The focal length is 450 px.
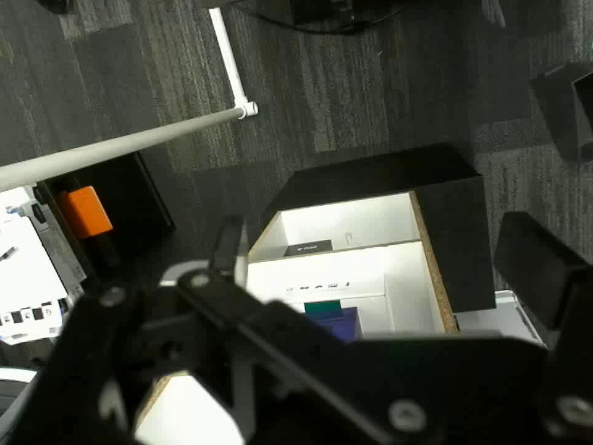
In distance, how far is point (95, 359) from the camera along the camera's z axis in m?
0.09

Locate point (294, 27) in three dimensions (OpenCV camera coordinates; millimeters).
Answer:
(-6, -582, 1355)

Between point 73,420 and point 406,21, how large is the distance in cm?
139.9

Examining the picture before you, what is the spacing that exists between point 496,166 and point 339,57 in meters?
0.57

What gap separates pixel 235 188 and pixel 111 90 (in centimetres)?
50.6

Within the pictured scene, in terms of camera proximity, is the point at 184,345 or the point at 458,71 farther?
the point at 458,71

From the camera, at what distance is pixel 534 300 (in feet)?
0.44

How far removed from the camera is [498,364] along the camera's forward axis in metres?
0.09

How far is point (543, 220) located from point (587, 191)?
0.14 meters

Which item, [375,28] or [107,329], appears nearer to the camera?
[107,329]

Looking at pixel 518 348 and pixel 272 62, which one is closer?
pixel 518 348

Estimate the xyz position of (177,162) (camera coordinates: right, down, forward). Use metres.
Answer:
(-0.401, -0.201, 1.536)

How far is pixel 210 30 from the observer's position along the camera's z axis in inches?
53.79

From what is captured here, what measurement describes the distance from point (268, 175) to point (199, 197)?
0.26 m

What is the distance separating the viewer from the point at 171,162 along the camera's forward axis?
1538 millimetres

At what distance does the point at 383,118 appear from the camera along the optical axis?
4.504 feet

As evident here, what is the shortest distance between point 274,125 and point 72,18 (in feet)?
2.37

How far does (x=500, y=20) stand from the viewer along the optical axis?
124.1cm

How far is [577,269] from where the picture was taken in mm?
116

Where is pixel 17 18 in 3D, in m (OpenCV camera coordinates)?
(-0.903, -0.662, 1.481)

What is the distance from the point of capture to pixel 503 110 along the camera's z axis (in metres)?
1.31
